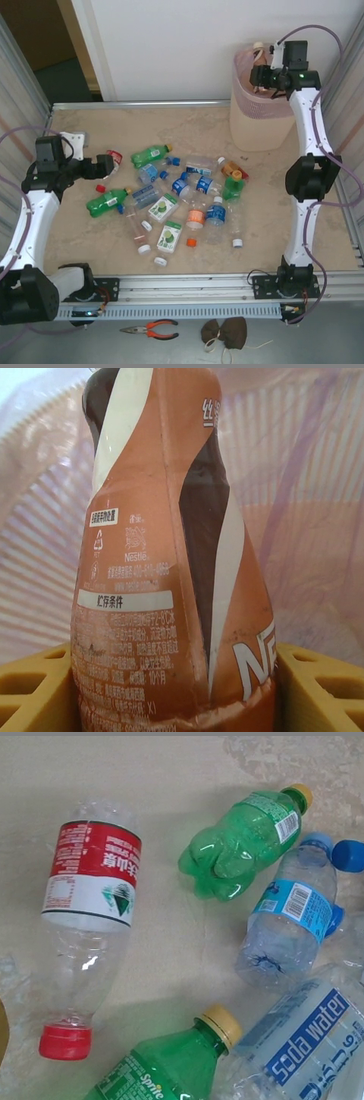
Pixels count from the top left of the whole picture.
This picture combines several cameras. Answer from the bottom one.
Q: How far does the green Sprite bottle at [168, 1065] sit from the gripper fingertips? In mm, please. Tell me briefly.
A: From the fingertips, the distance to the green Sprite bottle at [168, 1065] comes to 154mm.
